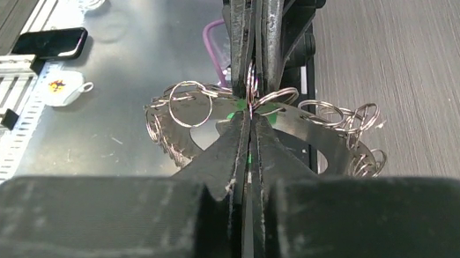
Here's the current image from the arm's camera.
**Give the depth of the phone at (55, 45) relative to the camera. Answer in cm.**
It's 66 centimeters away.

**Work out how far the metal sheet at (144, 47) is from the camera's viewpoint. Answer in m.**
Estimated at 0.66 meters.

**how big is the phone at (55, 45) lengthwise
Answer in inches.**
About 6 inches.

